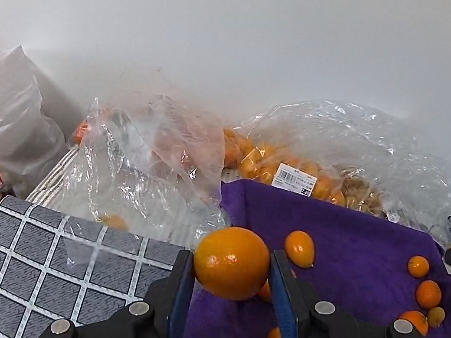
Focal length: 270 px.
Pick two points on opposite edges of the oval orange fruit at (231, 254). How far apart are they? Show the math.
Actual size ~ 3.1 cm
Opposite edges: (225, 298), (236, 227)
Size in pixels = sqrt((236 - 225)**2 + (298 - 227)**2) = 72 px
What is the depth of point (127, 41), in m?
0.367
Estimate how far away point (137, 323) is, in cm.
6.9
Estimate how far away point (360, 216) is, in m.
0.330
